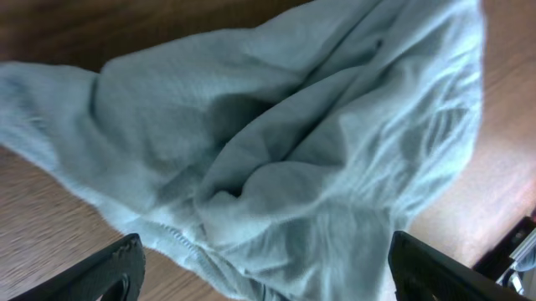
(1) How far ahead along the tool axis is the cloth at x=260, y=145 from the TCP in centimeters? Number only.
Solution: 2.9
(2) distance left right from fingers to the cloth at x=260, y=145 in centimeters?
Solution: left: 0.3
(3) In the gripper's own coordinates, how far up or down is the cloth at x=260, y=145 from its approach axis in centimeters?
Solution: up: 2.6
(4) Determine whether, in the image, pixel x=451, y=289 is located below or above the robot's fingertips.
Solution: below
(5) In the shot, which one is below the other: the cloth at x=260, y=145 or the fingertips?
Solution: the fingertips
